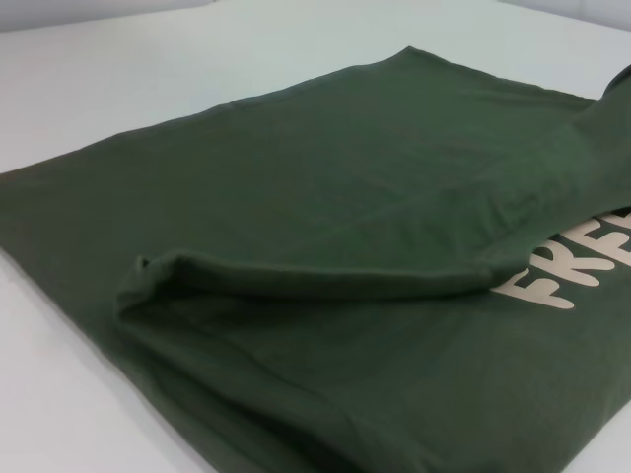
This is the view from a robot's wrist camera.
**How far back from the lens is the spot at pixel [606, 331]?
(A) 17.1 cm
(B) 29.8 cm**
(B) 29.8 cm

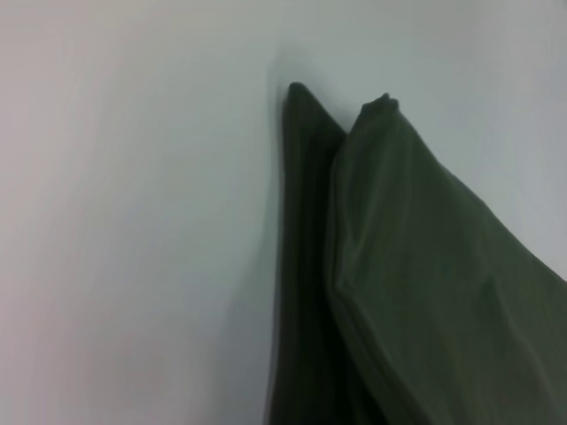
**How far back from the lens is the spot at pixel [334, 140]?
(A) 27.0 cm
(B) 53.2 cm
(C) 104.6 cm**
(A) 27.0 cm

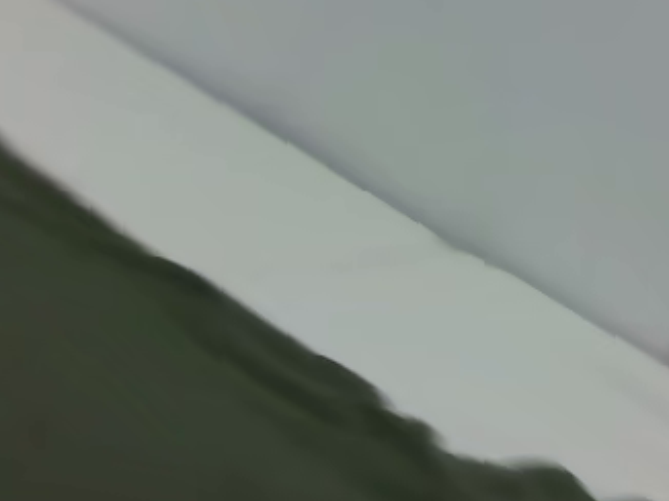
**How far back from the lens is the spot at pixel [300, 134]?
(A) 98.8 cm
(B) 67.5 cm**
(A) 98.8 cm

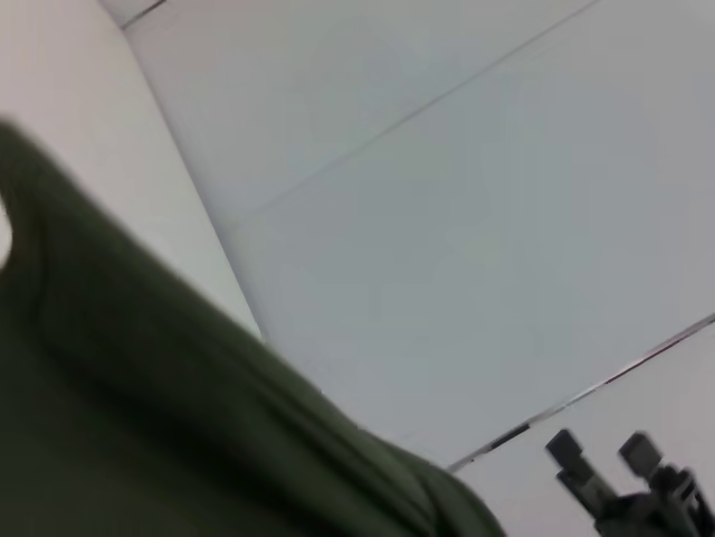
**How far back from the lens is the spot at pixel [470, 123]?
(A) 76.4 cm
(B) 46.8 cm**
(A) 76.4 cm

